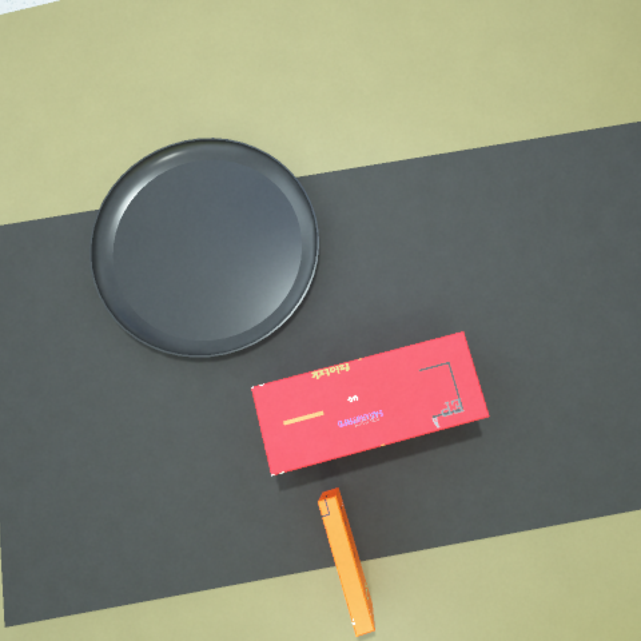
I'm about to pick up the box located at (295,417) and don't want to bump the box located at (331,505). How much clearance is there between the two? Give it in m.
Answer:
About 0.020 m.
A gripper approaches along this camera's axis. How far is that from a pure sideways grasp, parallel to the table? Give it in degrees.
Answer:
About 79 degrees.
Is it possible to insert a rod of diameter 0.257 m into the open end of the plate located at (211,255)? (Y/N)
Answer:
N.
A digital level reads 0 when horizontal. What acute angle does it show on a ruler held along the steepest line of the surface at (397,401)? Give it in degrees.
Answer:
About 0 degrees.
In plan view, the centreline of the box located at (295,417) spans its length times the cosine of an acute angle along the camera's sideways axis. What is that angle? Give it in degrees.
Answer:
About 14 degrees.
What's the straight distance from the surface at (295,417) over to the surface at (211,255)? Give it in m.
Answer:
About 0.140 m.
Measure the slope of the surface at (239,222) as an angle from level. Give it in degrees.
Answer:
About 0 degrees.
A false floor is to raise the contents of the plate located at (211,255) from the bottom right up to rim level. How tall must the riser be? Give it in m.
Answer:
About 0.009 m.
